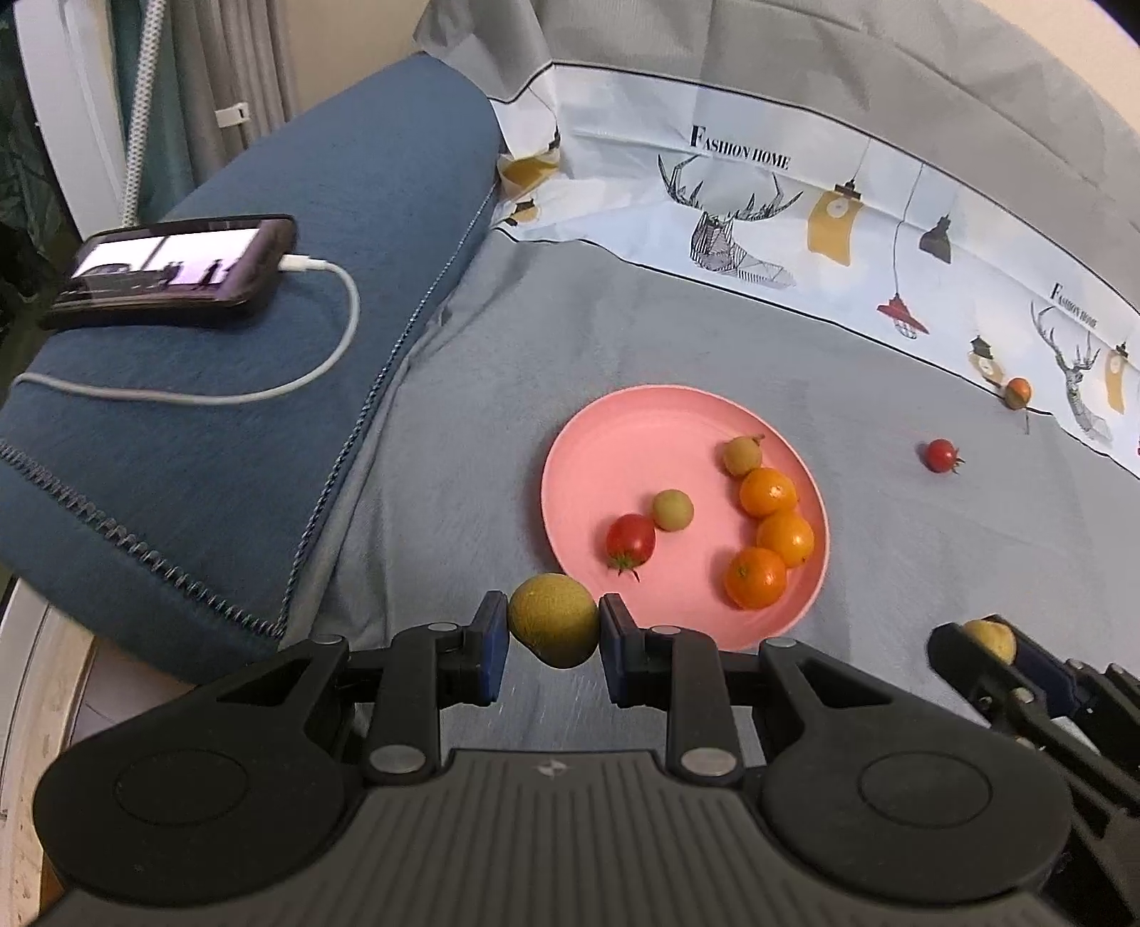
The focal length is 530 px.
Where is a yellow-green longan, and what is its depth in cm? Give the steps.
Pixel: (554, 619)
Edges: (529, 650), (584, 587)
Size in pixels = sqrt((584 - 529)^2 + (650 - 587)^2) = 84 px
Real size: about 2.2 cm
Depth = focal length * real size / size in pixels = 530 * 2.2 / 84 = 13.9 cm
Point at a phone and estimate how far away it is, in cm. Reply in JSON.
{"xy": [178, 267], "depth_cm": 20.1}
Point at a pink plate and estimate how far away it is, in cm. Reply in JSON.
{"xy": [606, 456], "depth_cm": 35.6}
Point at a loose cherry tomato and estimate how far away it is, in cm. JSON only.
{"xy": [940, 454], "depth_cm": 38.5}
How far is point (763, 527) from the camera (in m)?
0.323
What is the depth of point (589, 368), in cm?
41.1
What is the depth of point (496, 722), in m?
0.265
